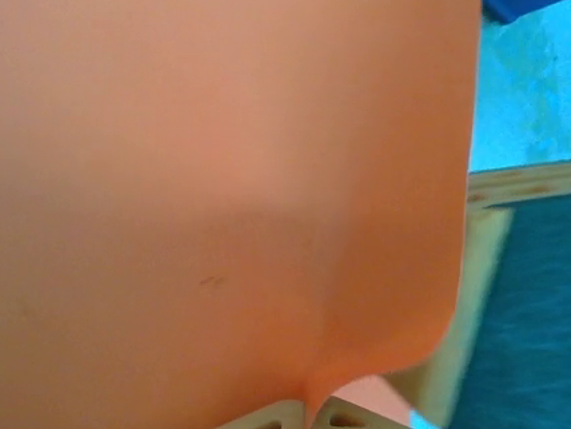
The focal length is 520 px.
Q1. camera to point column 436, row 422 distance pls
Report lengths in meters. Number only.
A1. 0.08

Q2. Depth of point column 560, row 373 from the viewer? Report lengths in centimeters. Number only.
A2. 8

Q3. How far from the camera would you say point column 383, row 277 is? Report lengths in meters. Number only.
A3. 0.08

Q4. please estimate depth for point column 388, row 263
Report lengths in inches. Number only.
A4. 3

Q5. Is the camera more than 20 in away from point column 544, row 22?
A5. No.

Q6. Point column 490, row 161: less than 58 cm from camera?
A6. Yes.

